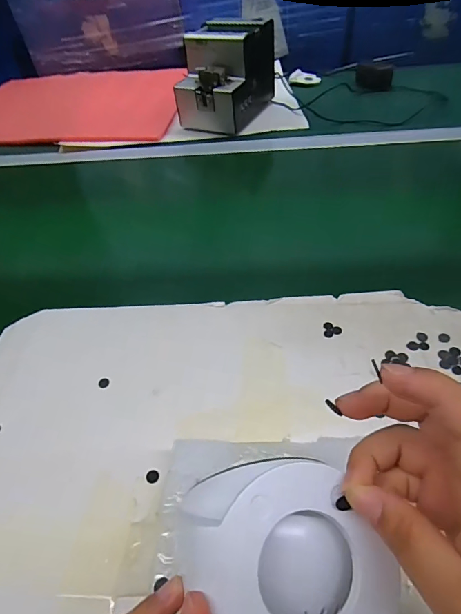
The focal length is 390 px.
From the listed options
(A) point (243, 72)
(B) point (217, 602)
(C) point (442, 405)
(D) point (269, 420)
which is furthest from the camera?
(A) point (243, 72)

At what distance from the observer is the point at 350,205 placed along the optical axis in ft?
3.761

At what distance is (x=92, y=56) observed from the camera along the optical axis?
998mm

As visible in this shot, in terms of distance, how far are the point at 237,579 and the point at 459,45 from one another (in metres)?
1.291

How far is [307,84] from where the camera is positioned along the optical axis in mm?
885

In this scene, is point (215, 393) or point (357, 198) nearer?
point (215, 393)

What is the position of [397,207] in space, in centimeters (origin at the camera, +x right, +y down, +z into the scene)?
(45.9, -27.3, 105.8)

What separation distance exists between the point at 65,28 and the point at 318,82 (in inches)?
25.00

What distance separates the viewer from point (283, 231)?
50.76 inches

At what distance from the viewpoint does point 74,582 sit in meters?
0.270

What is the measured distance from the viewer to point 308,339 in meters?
0.392

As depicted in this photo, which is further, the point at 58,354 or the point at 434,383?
the point at 58,354

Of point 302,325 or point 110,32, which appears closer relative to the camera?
point 302,325

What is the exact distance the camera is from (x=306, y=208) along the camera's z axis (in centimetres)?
122.2

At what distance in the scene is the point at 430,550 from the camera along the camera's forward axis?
0.146 meters

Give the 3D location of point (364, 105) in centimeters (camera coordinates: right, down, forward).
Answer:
(26.2, -39.6, 75.6)

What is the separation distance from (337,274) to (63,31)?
99.2 centimetres

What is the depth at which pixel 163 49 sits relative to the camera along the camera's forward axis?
1.003 meters

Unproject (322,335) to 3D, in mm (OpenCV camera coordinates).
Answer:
(94, 29, 395)

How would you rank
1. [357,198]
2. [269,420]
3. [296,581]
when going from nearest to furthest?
[296,581], [269,420], [357,198]

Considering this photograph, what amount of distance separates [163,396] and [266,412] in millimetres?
100

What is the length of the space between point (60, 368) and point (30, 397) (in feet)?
0.122

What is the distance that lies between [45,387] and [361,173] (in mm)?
1008
